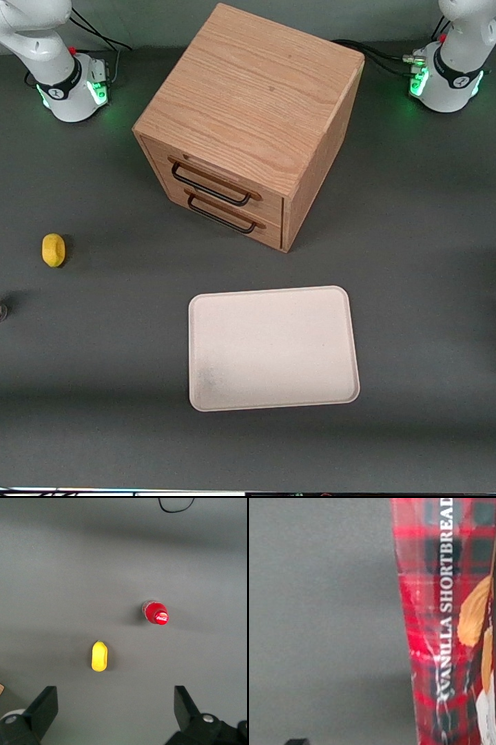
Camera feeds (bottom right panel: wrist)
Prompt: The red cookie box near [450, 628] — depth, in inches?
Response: 6.0 in.

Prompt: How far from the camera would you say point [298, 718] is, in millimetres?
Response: 293 mm.

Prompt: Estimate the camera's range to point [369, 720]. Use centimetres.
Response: 28.4 cm.

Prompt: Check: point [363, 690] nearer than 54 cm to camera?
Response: Yes.

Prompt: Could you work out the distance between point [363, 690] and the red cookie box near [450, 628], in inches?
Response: 5.4 in.

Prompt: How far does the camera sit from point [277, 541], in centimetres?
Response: 26.8 cm.

